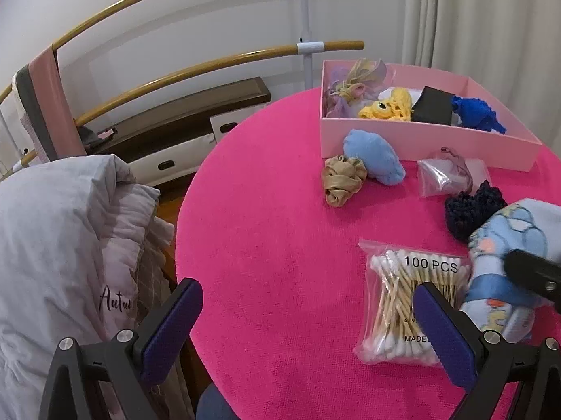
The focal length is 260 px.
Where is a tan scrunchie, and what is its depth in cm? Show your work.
Location: (344, 179)
Edge pixels: (344, 156), (344, 204)
Size in pixels = 204 − 156 = 48 px
Physical size ≈ 4.1 cm
Distance = focal length × physical size ÷ size in pixels = 260 × 4.1 ÷ 48 = 22.2 cm
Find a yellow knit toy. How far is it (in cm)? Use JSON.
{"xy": [386, 110], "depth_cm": 26.0}
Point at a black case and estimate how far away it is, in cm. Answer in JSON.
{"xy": [433, 110], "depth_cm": 28.4}
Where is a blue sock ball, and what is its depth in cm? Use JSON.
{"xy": [374, 157], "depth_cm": 20.4}
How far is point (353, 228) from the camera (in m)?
0.203
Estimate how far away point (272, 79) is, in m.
1.338
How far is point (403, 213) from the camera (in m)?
0.209
